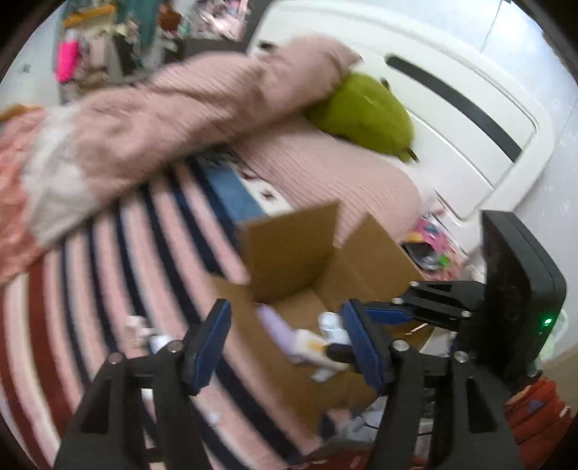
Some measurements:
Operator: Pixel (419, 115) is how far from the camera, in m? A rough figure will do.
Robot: 0.52m
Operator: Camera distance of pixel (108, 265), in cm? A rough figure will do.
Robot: 29cm
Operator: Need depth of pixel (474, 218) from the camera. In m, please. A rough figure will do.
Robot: 0.49m
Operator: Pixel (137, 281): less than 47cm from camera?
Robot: Yes
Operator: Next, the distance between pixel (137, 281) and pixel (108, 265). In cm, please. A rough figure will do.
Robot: 7cm
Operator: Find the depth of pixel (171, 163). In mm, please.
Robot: 470mm
